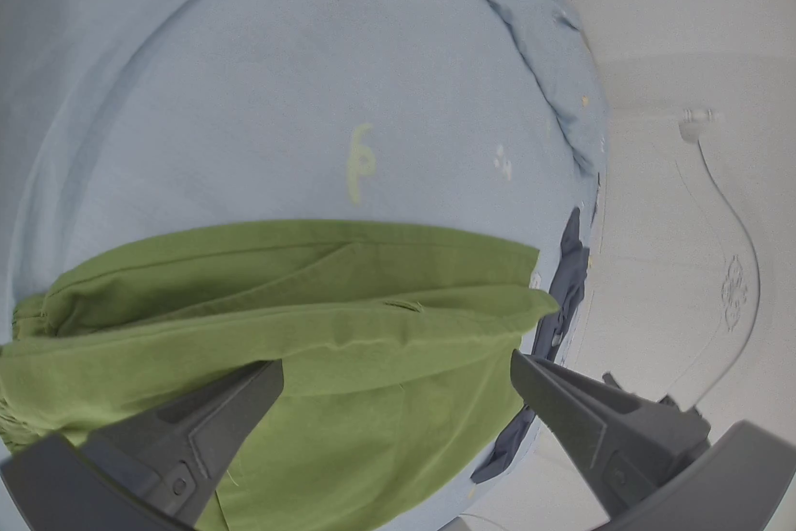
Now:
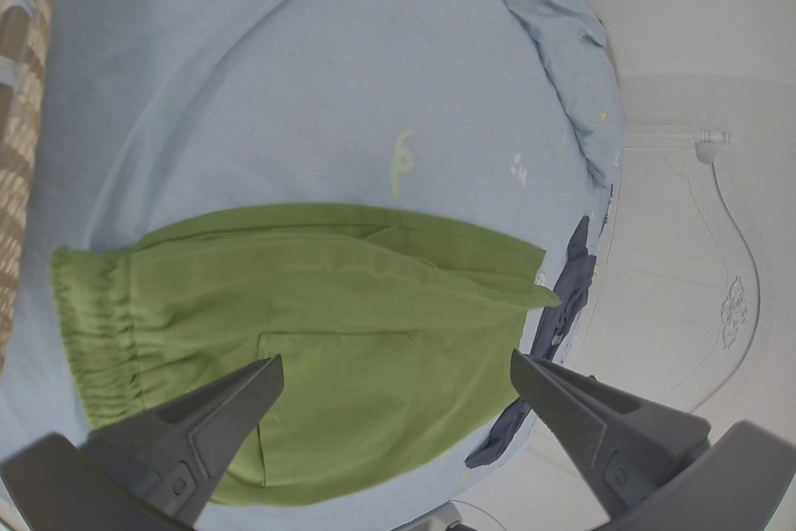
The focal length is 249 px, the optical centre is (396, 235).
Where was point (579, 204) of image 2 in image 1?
[569, 195]
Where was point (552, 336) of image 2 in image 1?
[552, 336]
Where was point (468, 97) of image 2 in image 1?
[438, 84]
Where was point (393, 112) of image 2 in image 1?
[345, 103]
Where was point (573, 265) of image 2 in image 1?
[568, 260]
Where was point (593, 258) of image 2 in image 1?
[586, 250]
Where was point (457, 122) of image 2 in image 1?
[427, 112]
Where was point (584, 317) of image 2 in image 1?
[582, 311]
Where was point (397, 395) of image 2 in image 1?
[382, 436]
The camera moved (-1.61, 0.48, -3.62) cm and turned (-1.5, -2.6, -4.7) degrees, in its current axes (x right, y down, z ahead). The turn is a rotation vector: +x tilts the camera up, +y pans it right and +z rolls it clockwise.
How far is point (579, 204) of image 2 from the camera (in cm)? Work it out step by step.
In image 1: (569, 195)
Lens distortion: too large to triangulate
Depth ≈ 53.4 cm
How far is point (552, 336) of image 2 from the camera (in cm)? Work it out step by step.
In image 1: (552, 336)
Lens distortion: too large to triangulate
Depth ≈ 53.8 cm
